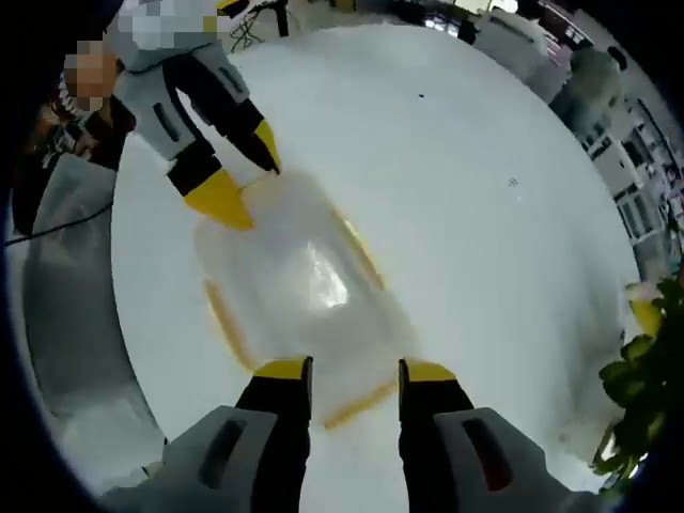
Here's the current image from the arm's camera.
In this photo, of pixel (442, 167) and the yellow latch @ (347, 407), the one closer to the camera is the yellow latch @ (347, 407).
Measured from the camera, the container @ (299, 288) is 8 inches away.
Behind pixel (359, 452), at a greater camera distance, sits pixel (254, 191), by 3 inches.
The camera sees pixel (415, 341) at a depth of 8 inches.
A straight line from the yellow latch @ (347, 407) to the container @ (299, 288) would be 5 inches long.
